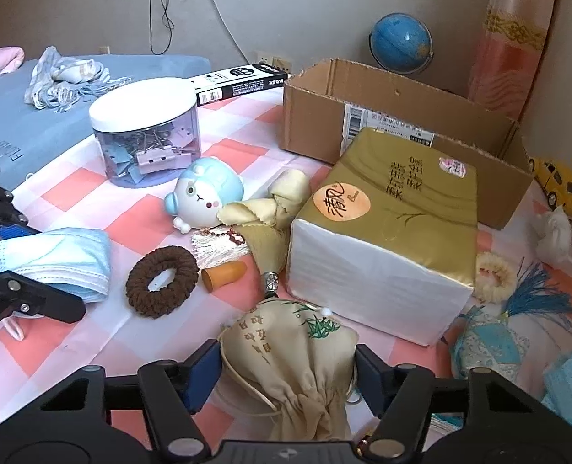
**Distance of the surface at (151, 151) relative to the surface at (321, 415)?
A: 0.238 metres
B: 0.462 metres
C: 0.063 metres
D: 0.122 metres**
A: 0.238 metres

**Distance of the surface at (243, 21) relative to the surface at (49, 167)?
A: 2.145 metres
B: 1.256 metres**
B: 1.256 metres

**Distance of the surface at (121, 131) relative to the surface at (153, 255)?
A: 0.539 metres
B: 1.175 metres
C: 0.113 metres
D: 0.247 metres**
C: 0.113 metres

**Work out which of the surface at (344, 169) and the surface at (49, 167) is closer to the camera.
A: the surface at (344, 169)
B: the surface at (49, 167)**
A: the surface at (344, 169)

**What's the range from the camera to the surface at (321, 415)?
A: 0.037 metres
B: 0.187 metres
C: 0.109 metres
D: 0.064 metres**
C: 0.109 metres

